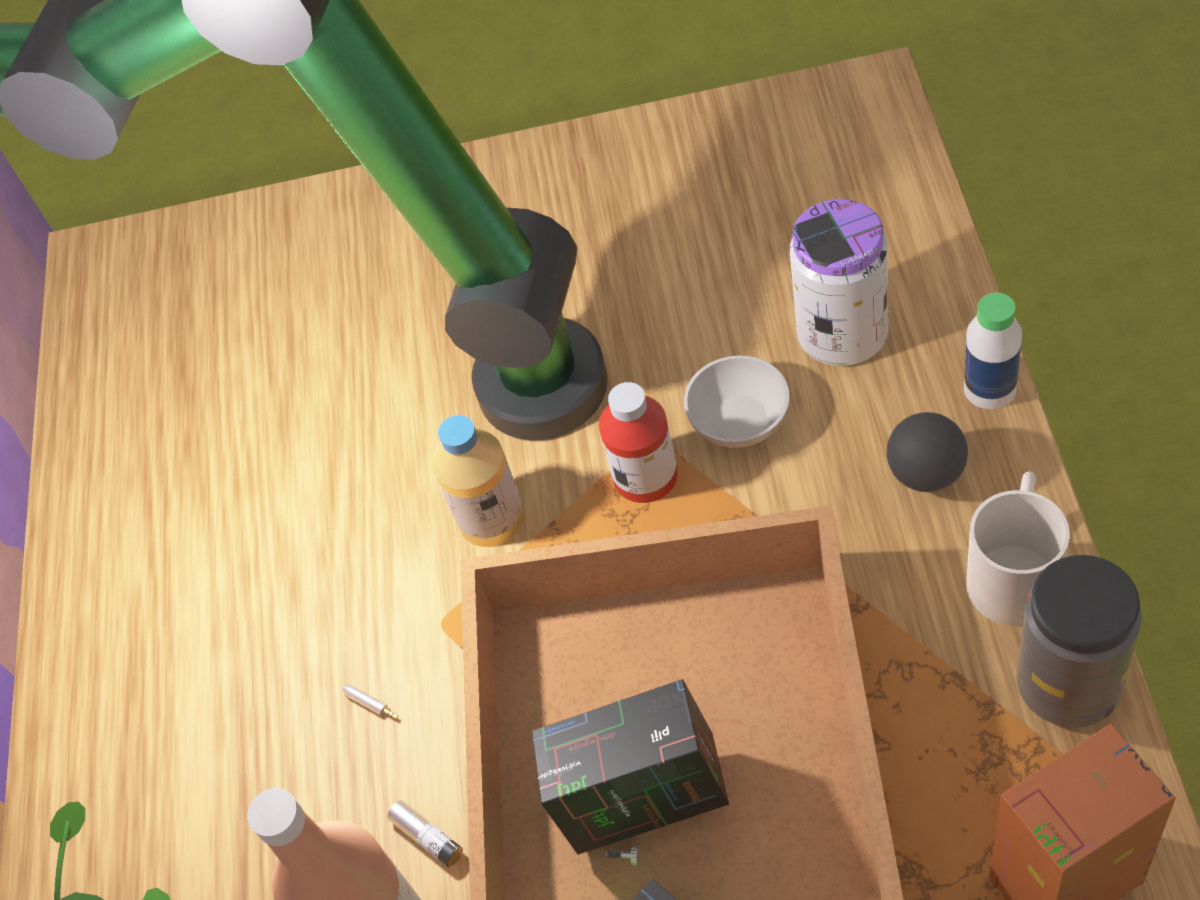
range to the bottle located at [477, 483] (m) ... 1.31
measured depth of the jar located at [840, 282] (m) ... 1.34
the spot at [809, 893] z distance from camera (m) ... 1.18
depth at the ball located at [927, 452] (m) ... 1.31
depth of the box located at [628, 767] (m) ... 1.15
